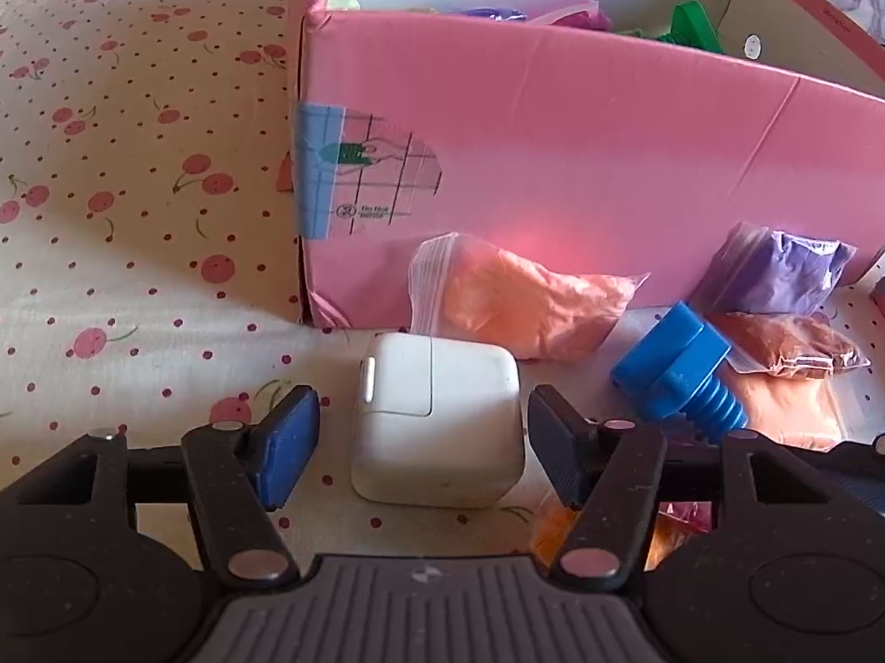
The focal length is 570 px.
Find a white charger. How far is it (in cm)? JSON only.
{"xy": [437, 428], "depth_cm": 13.8}
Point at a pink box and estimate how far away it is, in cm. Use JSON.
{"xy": [581, 152], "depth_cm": 13.8}
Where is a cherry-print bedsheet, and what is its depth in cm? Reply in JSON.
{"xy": [14, 182], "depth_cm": 20.4}
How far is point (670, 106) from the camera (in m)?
0.13
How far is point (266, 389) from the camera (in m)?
0.16
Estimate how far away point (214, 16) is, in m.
0.31
